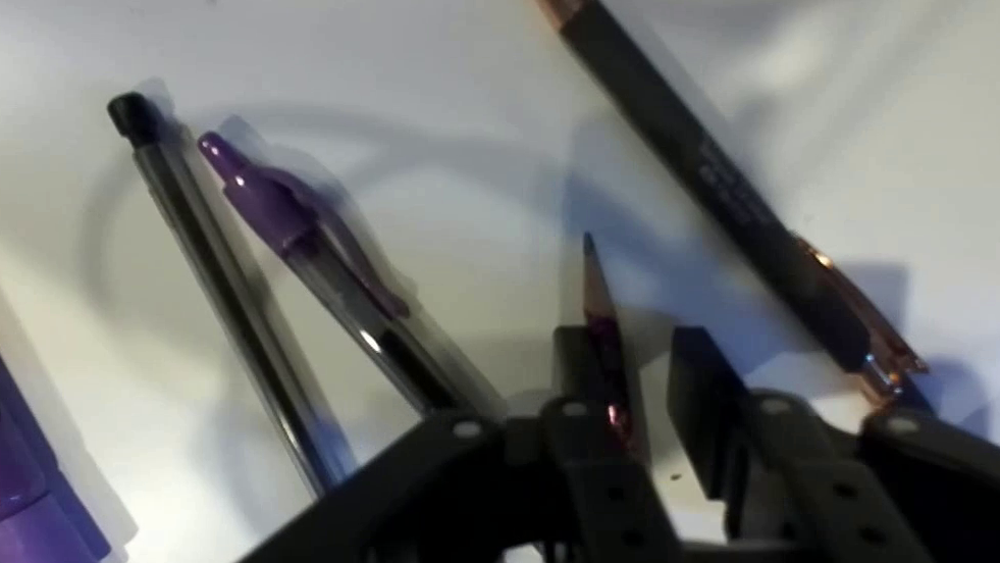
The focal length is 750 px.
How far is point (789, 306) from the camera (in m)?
0.168
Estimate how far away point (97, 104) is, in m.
0.161
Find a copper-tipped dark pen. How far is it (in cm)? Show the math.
Position in the image: (850, 327)
Edges: (686, 189), (726, 154)
Size in pixels = √((726 - 686)² + (189 - 154)²) = 53 px
True size ≈ 1.1 cm
Distance from the camera = focal length × true size / size in pixels = 750 × 1.1 / 53 = 15.6 cm
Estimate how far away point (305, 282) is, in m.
0.164
